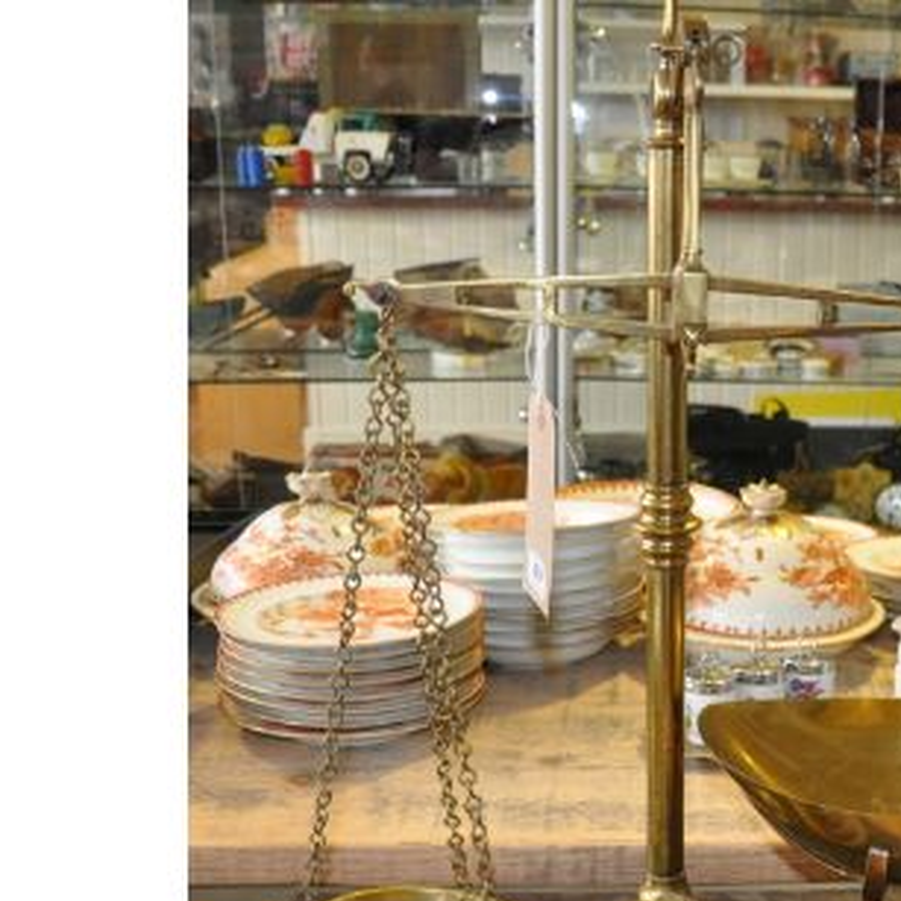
### Determine whether the ceramic tureen with lid seen at (773, 582) or the paper price tag seen at (541, 503) is closer to the camera.
The paper price tag

### Could you tell me how far apart the white plate seen at (324, 614) and the ceramic tureen with lid seen at (773, 582) really are (meters)?
0.40 m

### Pick the larger object: the white plate seen at (324, 614) or the paper price tag seen at (541, 503).
The white plate

### Is it the hanging chain seen at (427, 638) or the white plate seen at (324, 614) that's closer to the camera?
The hanging chain

